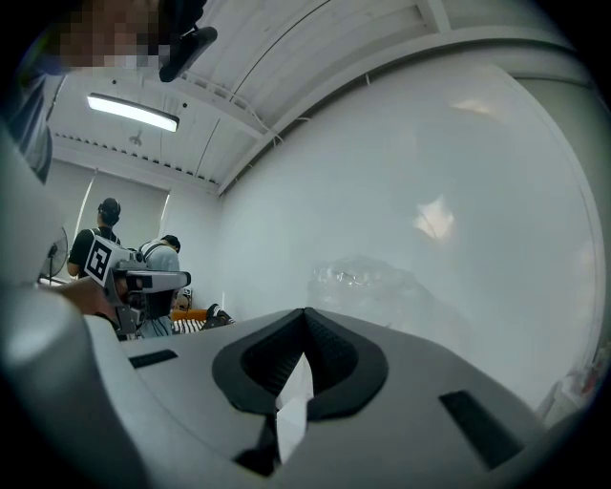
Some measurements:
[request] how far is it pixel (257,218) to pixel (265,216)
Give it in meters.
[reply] About 0.17 m, straight-line.
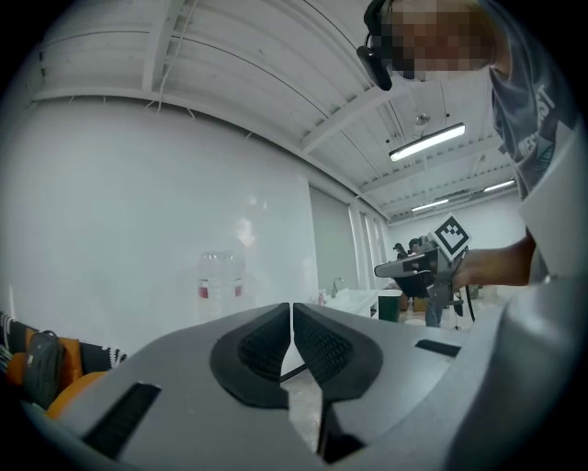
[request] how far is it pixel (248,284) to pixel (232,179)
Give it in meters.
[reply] About 0.99 m, straight-line.
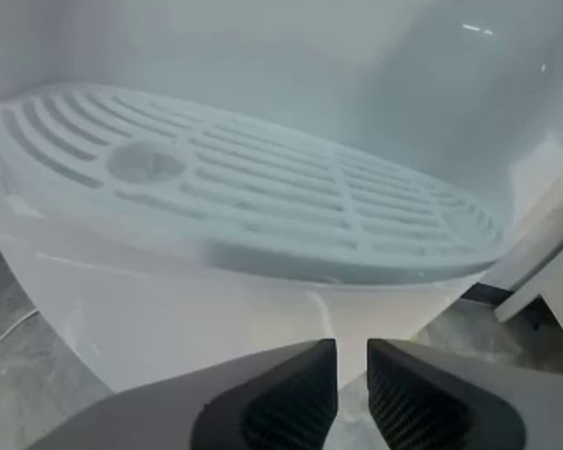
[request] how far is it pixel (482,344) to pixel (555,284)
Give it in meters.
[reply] About 0.34 m, straight-line.
